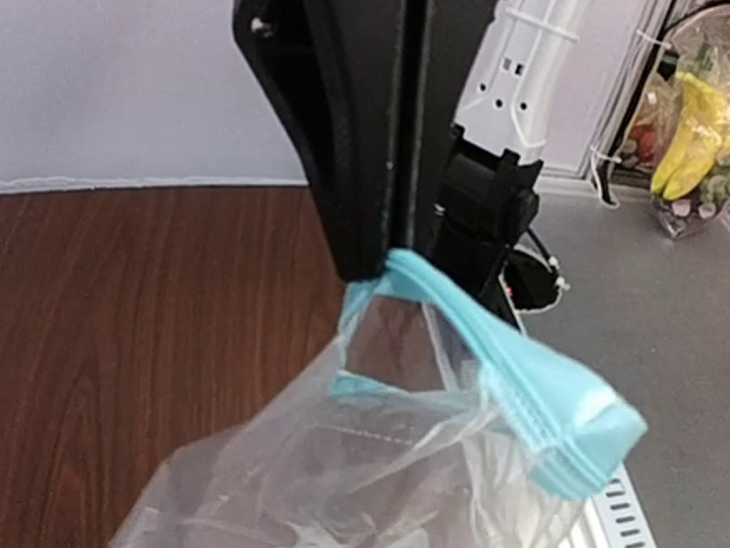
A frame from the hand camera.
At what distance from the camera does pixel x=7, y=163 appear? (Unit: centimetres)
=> Around 56.8 cm.
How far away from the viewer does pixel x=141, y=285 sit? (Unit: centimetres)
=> The depth is 47.0 cm.
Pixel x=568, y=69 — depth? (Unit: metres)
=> Around 0.616 m.
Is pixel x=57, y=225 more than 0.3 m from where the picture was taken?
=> yes
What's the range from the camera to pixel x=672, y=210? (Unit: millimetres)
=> Looks like 642 mm.
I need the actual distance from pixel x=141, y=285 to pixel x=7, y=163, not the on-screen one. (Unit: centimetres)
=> I get 28.4 cm.
